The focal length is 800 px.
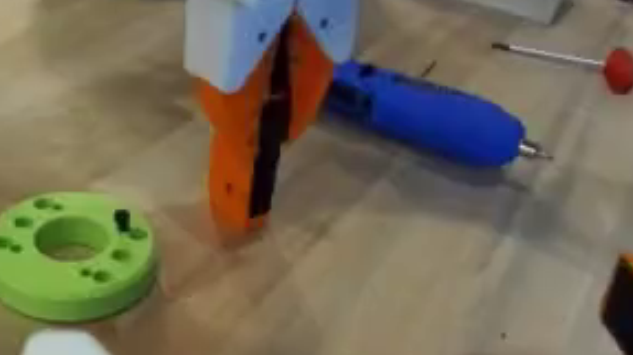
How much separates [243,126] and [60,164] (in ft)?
0.46

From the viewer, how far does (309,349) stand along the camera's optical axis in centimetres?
39.8

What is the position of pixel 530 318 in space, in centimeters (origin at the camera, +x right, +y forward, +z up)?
(11.6, 44.7, -7.8)

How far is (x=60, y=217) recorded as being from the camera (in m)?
0.42

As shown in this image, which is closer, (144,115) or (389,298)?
(389,298)

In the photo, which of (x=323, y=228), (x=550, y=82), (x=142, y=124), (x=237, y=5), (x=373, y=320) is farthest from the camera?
(x=550, y=82)

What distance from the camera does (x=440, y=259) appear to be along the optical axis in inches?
18.86

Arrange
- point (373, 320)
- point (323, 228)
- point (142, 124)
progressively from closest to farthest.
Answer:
point (373, 320), point (323, 228), point (142, 124)

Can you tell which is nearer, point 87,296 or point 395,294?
point 87,296

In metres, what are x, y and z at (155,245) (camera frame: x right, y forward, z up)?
(-0.091, 0.447, -0.039)

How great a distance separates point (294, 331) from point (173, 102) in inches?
9.61

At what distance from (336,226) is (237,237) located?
0.211 ft

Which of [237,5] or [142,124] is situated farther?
[142,124]

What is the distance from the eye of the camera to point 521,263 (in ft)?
1.61

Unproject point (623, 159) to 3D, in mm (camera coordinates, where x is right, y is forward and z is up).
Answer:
(225, 623, 12)

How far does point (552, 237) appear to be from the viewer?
51.9cm

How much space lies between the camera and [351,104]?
58.4cm

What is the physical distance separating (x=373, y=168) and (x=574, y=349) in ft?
0.60

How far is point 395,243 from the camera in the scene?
0.49 m

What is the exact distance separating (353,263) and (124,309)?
0.448 feet

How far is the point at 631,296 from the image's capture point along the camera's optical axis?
0.19 meters

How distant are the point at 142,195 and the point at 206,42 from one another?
0.14 metres

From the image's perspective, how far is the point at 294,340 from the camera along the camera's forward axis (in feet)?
1.31
